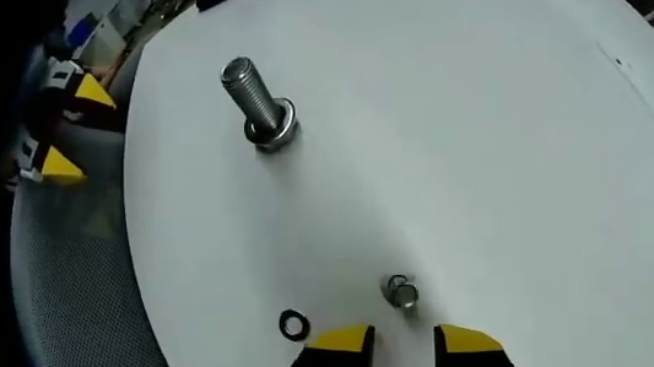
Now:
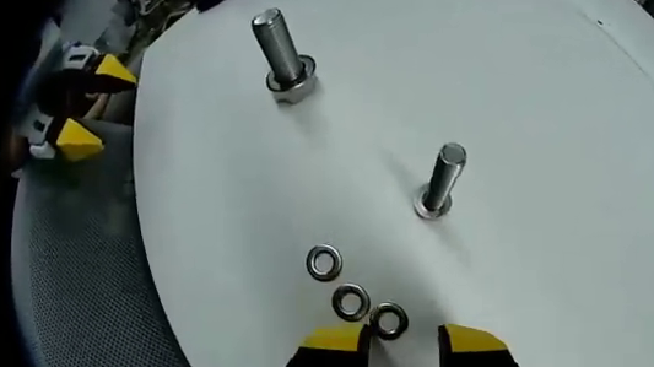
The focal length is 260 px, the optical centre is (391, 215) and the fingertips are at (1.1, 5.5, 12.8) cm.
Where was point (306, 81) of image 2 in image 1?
[284, 132]
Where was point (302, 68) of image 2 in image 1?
[281, 117]
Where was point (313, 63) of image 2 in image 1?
[293, 107]
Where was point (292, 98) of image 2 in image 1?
[272, 147]
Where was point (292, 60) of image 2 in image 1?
[269, 110]
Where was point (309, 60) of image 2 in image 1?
[289, 104]
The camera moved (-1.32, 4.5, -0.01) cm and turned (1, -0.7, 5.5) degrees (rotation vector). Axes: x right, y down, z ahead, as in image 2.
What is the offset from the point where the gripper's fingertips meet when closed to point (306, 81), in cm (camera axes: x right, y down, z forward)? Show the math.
Match in image 1: (284, 132)
Lens distortion: too large to triangulate
Estimated depth ≈ 14.6 cm
Right of the camera ≈ -5.5 cm
Down from the camera ≈ -8.7 cm
Offset = (right, down, depth) − fingertips = (-5.5, -8.7, 14.6) − (1.1, 5.5, 12.8) = (-6.6, -14.2, 1.8) cm
Between the fingers? no
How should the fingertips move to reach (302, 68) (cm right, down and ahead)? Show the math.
Match in image 1: (281, 117)
Lens distortion: too large to triangulate
Estimated depth ≈ 14.6 cm
Right of the camera ≈ -5.9 cm
Down from the camera ≈ -9.8 cm
Offset = (right, down, depth) − fingertips = (-5.9, -9.8, 14.6) − (1.1, 5.5, 12.8) = (-7.0, -15.3, 1.8) cm
Between the fingers? no
